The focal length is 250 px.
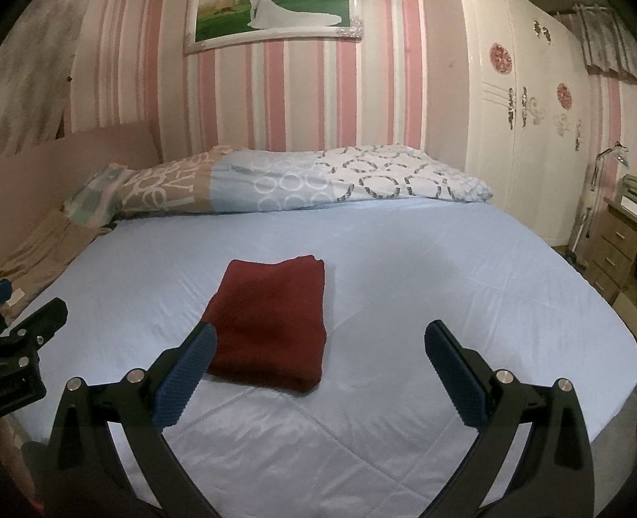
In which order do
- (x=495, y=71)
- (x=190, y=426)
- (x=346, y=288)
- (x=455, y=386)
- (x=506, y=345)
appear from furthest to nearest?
(x=495, y=71) > (x=346, y=288) > (x=506, y=345) > (x=190, y=426) > (x=455, y=386)

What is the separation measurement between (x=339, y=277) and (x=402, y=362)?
254 mm

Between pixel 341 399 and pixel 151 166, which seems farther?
pixel 151 166

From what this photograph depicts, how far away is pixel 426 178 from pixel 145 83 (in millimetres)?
2235

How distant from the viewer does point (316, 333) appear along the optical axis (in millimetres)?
364

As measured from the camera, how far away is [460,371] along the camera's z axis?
77mm

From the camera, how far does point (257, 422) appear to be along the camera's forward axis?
27.9 centimetres

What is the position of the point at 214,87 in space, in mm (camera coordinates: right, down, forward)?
(-786, -1284, 1481)

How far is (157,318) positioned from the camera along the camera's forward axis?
1.446ft

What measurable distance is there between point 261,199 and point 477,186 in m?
1.008

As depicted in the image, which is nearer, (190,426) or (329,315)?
(190,426)

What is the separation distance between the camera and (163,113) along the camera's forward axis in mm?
1536

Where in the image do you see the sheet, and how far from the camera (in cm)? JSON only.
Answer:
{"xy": [441, 285], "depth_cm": 52.6}

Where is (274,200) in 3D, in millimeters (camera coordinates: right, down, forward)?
(-169, -220, 942)

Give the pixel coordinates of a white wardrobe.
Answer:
(523, 132)

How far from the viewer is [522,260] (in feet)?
1.923

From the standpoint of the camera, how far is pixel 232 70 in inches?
56.11

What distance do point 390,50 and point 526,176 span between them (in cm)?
132.9

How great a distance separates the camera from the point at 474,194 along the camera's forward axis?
1025 millimetres
